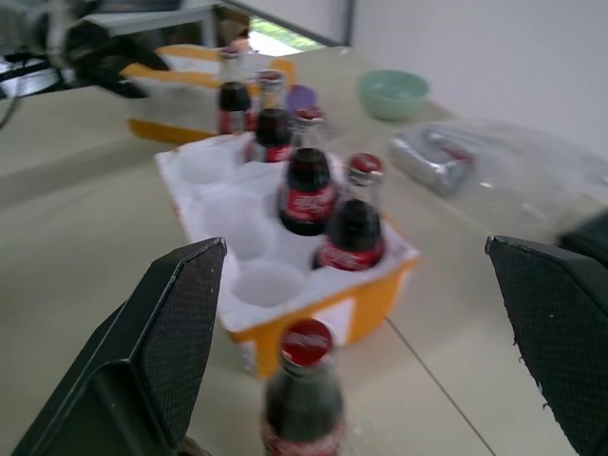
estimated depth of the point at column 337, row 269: 12 inches
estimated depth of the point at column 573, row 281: 3 inches
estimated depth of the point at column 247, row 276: 13 inches
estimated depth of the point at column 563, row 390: 3 inches
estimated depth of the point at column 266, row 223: 15 inches
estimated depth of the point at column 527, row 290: 3 inches
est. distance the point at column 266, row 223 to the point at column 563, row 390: 13 inches
